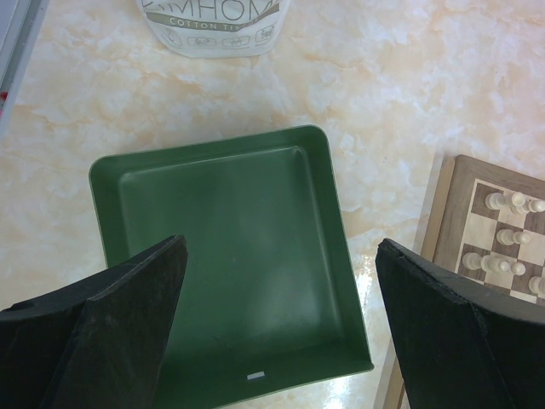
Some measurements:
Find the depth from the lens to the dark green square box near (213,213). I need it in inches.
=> Roughly 12.0in
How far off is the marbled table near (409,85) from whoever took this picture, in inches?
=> Roughly 13.5in
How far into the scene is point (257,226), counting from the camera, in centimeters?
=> Roughly 31.0cm
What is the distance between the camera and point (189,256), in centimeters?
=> Roughly 30.0cm
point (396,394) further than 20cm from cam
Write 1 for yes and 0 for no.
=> 1
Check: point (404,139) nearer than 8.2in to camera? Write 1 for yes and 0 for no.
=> 0
